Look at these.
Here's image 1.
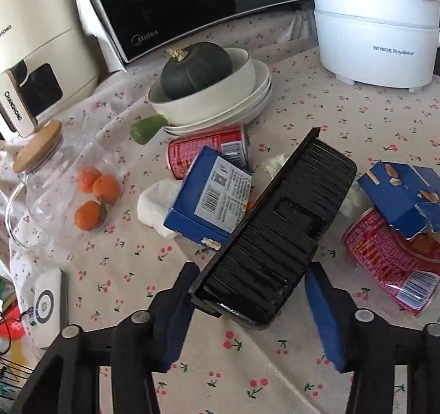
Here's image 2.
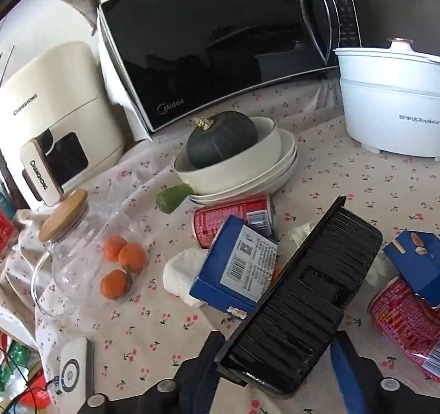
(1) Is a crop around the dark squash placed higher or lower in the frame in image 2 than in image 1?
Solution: Lower.
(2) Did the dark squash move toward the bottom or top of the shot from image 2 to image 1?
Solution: Top.
